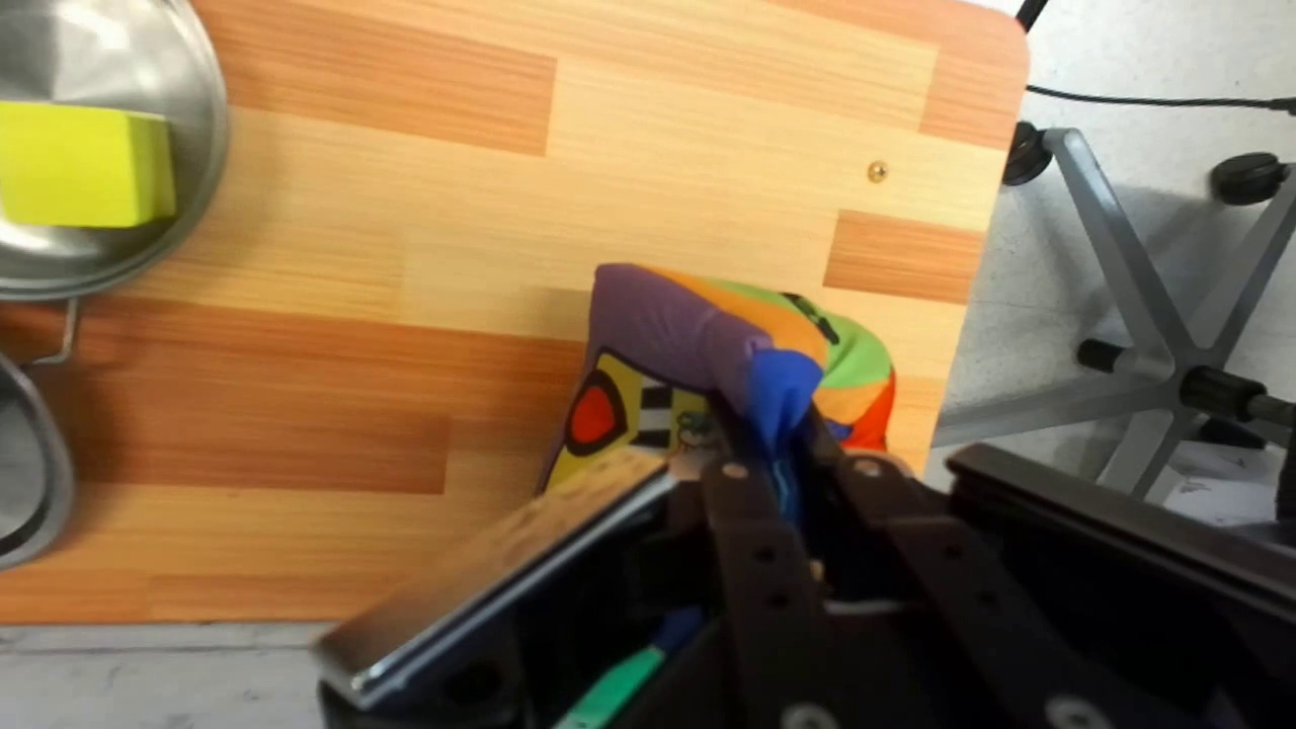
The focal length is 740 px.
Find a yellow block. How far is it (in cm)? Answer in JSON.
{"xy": [82, 163], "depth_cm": 18.7}
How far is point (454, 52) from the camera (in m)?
0.232
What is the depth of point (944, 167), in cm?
28.4
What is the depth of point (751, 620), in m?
0.083
